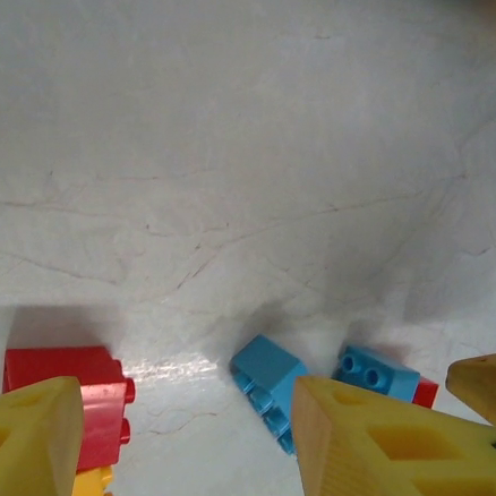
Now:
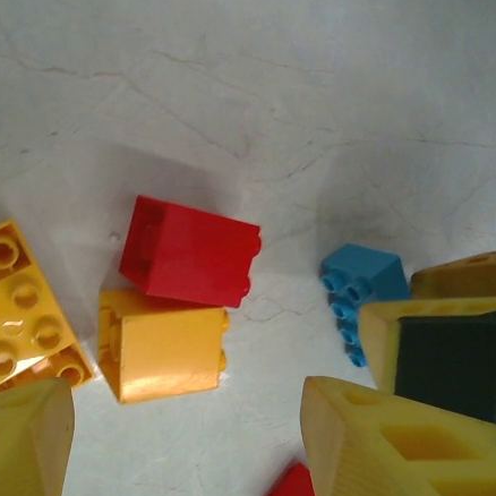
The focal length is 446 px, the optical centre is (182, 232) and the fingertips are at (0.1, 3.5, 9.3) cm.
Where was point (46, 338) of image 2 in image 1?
out of view
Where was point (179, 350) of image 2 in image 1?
out of view
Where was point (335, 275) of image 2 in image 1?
[244, 377]
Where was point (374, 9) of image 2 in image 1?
[253, 91]
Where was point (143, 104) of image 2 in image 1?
out of view
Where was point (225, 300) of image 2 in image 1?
[100, 459]
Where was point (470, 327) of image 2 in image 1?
out of view
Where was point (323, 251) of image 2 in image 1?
[232, 349]
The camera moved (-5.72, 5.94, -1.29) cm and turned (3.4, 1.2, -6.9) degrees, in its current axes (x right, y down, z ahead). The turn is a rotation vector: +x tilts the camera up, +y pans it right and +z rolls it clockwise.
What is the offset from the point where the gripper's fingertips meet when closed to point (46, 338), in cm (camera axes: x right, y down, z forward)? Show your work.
Same point in image 1: out of view, so can't triangulate
Depth ≈ 14.8 cm
Right of the camera = (x - centre x) · depth / focal length = (46 - 182) · 14.8 / 446 = -4.5 cm
Down from the camera = (y - centre y) · depth / focal length = (338 - 232) · 14.8 / 446 = 3.5 cm
Offset = (right, down, depth) - fingertips = (-4.5, 3.5, 14.8) - (0.1, 3.5, 9.3) = (-4.6, 0.0, 5.5) cm
Would the fingertips close on that exact spot? no
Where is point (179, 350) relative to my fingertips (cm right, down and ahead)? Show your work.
Same point in image 1: out of view, so can't triangulate
Depth ≈ 15.5 cm
Right of the camera = (x - centre x) · depth / focal length = (179 - 182) · 15.5 / 446 = -0.1 cm
Down from the camera = (y - centre y) · depth / focal length = (350 - 232) · 15.5 / 446 = 4.1 cm
Offset = (right, down, depth) - fingertips = (-0.1, 4.1, 15.5) - (0.1, 3.5, 9.3) = (-0.2, 0.6, 6.2) cm
Would the fingertips close on that exact spot? no
